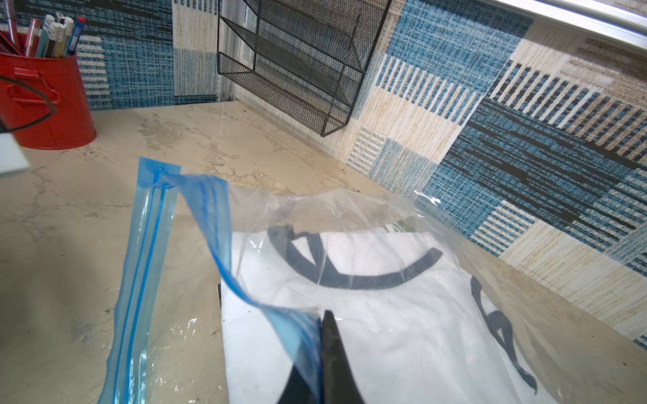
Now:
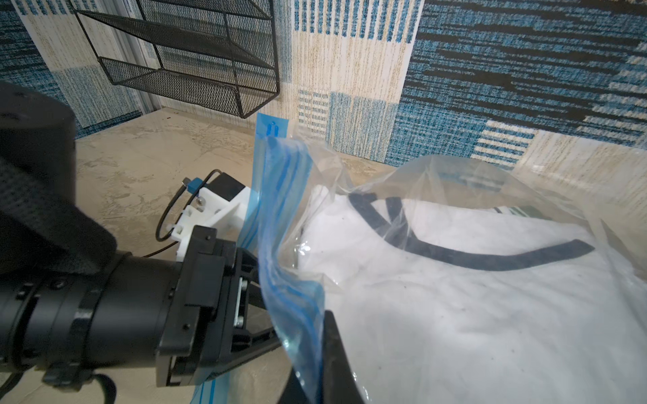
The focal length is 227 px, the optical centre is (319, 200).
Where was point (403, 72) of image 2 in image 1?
[449, 143]
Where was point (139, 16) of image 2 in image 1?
[251, 29]
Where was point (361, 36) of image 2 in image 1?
[425, 108]
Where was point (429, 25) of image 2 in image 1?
[478, 119]
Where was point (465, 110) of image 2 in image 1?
[488, 187]
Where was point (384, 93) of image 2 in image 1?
[430, 153]
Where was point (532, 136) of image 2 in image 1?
[532, 222]
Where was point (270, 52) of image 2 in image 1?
[352, 94]
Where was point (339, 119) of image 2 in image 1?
[387, 159]
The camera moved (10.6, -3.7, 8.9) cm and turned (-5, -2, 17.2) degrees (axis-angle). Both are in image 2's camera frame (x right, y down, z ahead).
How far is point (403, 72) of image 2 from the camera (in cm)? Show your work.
Same point in image 1: (449, 143)
Lens distortion: small, but non-square pixels can throw off triangulation
Estimated depth ≈ 37.9 cm
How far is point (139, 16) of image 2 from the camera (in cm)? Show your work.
Same point in image 1: (251, 29)
Lens distortion: small, but non-square pixels can throw off triangulation
Estimated depth ≈ 48.6 cm
